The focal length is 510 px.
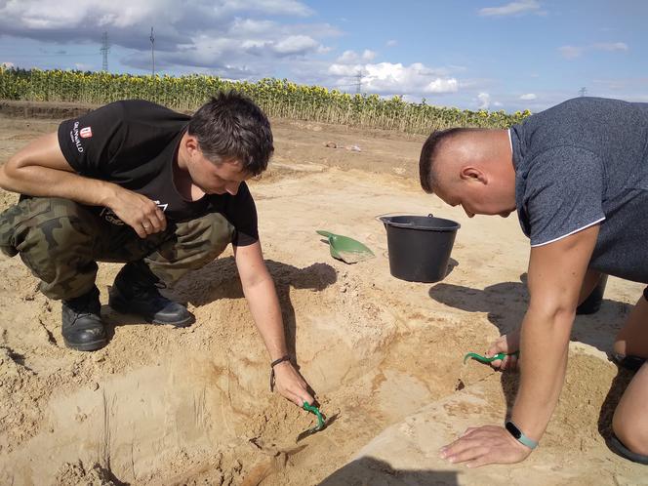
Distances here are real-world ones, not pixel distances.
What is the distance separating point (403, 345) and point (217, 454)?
1.34 m

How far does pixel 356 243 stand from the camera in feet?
14.0

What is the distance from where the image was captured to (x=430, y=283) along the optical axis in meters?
3.90

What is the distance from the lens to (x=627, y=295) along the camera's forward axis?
3.76m

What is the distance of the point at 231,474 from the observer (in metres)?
2.26

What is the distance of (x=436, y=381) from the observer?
9.64 feet

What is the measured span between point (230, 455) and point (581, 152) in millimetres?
1926

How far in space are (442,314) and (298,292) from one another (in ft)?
3.20

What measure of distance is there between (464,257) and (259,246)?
2.57 m

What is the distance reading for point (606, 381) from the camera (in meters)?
2.44

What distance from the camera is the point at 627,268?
199cm

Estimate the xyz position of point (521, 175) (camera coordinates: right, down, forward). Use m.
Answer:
(0.66, -0.23, 1.70)

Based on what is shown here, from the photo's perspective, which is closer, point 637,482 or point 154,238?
point 637,482

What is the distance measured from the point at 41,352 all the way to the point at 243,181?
4.03 feet

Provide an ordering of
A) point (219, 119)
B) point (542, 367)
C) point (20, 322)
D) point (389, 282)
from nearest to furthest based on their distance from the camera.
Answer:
point (542, 367) < point (219, 119) < point (20, 322) < point (389, 282)

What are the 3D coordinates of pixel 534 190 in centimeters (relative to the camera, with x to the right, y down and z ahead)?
(67, -17, 162)

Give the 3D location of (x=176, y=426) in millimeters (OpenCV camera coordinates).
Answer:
(-683, 850, 2350)

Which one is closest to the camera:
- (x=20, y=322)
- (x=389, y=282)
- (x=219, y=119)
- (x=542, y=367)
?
(x=542, y=367)

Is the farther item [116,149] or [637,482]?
[116,149]

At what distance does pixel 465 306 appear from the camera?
11.4 ft

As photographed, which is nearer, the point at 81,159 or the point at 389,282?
the point at 81,159

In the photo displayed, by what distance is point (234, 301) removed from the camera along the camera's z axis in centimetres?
285

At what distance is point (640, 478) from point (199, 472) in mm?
1763
